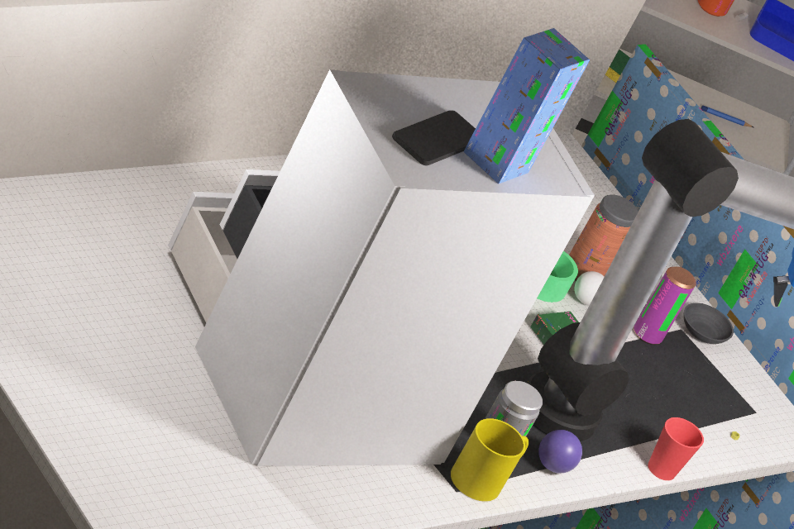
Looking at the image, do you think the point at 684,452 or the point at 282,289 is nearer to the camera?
the point at 282,289

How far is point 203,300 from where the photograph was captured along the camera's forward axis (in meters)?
4.951

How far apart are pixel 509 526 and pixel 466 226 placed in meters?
1.653

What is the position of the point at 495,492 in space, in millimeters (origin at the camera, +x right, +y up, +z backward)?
(147, -341, -4904)

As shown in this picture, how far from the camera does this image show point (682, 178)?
4.781 metres

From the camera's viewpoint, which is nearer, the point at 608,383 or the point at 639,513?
the point at 608,383

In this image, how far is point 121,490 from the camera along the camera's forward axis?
15.123ft

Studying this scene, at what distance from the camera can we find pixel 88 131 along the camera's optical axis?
506.9 centimetres

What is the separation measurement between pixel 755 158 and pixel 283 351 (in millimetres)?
2006

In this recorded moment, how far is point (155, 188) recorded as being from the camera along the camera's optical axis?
16.986 ft

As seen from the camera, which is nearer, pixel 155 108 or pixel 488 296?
pixel 488 296

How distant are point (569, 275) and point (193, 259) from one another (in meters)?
0.721

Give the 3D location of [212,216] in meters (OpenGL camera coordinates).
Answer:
(-0.281, 0.074, -5.009)

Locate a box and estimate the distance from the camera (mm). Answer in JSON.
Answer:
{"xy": [526, 105], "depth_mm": 4490}

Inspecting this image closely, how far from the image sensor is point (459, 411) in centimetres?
485.8

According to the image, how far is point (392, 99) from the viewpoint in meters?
4.612

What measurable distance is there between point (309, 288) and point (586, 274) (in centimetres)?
86.2

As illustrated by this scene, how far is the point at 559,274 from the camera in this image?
17.772 feet

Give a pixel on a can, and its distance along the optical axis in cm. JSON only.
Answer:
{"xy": [664, 305], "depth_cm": 533.5}
